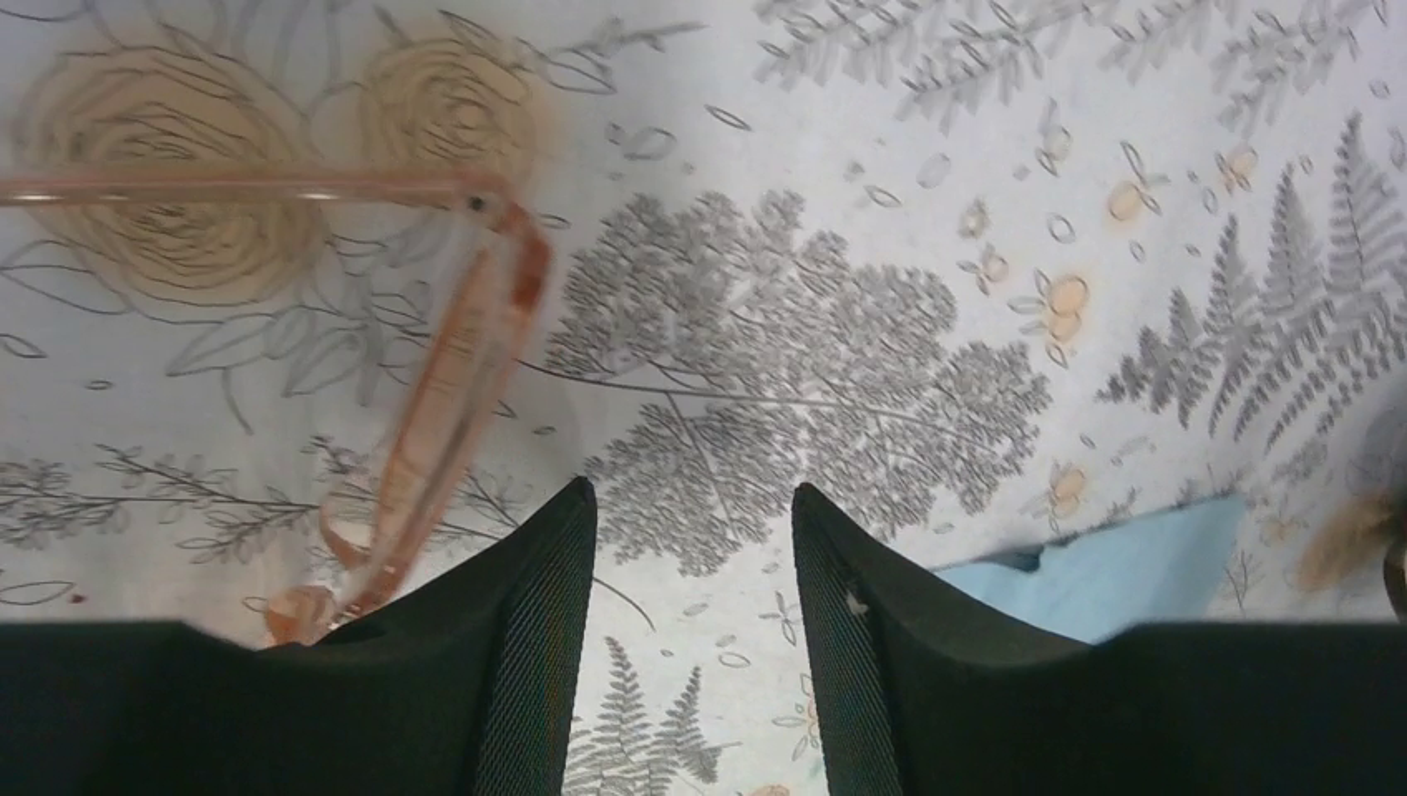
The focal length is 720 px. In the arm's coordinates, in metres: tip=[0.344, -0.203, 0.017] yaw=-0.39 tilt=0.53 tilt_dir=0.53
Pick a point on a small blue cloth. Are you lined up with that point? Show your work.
Small blue cloth: pixel (1135, 572)
Spot straight below the gripper: (681, 470)
Gap right in the picture ~ 0.152 m
Gap up in the picture ~ -0.068 m
Picture right, in the arm's axes = (cos(yaw), sin(yaw)) = (cos(-0.39), sin(-0.39)) = (0.925, -0.380)
Picture up, in the arm's axes = (-sin(yaw), cos(yaw)) = (0.380, 0.925)
Move = gap right * picture right + gap up * picture up = 0.152 * (0.925, -0.380) + (-0.068) * (0.380, 0.925) = (0.115, -0.121) m
New position = tip + move = (0.344, -0.203) + (0.115, -0.121) = (0.459, -0.324) m
Distance to move = sqrt(0.115**2 + (-0.121)**2) = 0.167 m
Lined up (within 0.02 m)? 0.167 >= 0.02, so no
